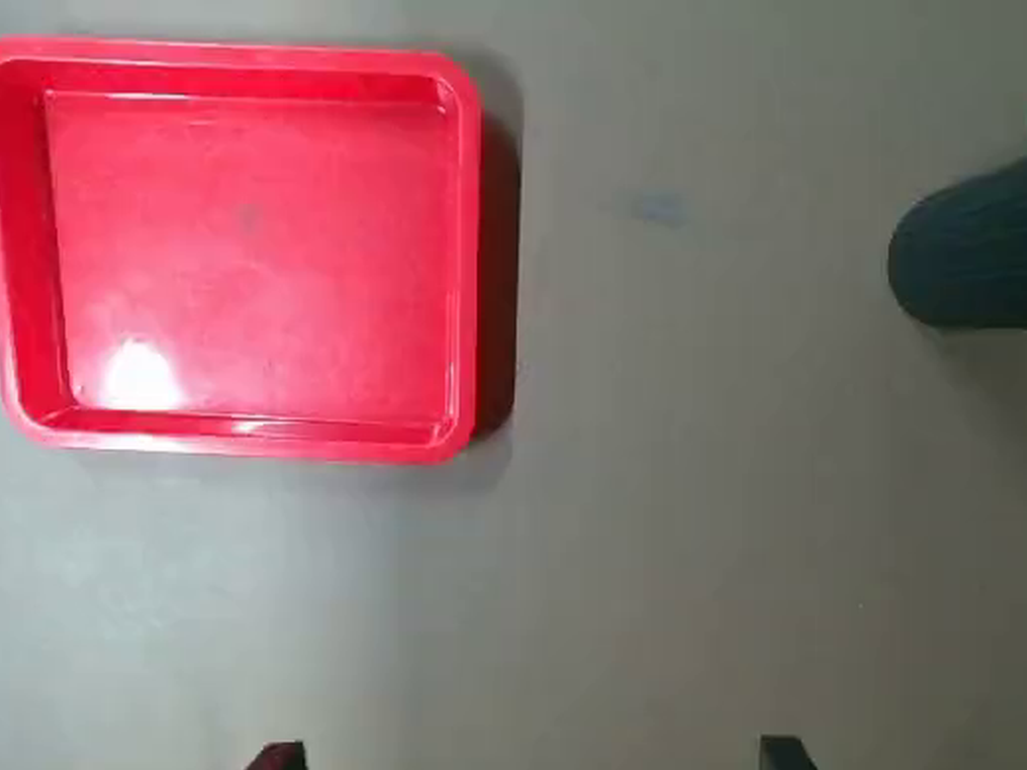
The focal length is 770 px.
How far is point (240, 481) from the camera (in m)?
0.567
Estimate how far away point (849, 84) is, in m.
0.502
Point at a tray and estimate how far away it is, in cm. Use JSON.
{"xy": [234, 248], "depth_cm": 53.3}
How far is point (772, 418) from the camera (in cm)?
54.7
